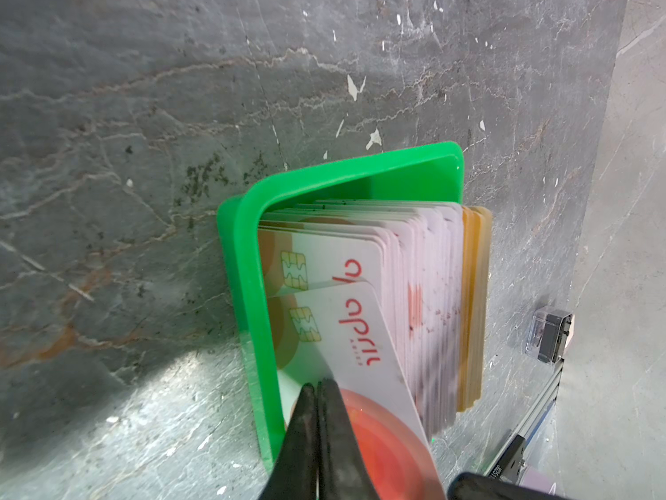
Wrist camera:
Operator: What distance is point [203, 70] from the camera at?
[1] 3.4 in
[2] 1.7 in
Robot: 1
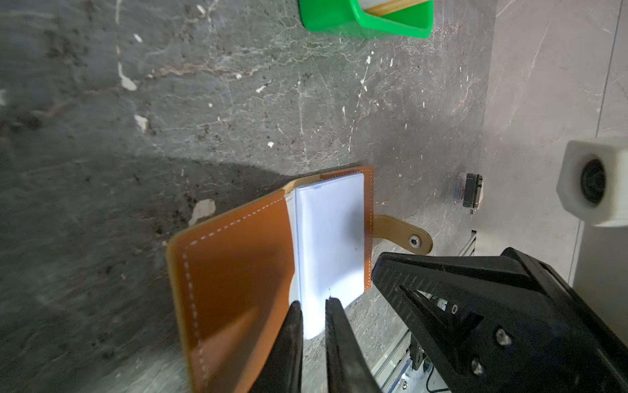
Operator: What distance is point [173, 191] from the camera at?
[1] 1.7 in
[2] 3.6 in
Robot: 2
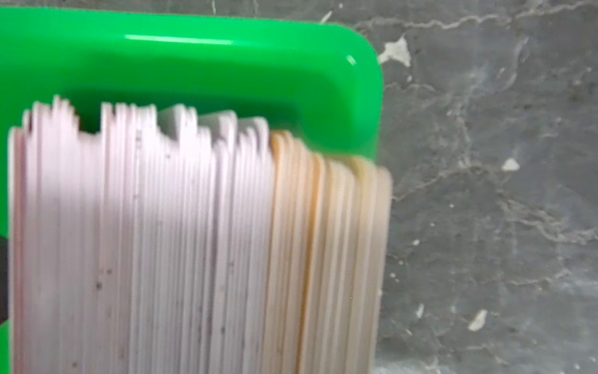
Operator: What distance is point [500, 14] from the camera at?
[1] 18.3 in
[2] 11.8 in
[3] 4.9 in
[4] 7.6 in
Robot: 3
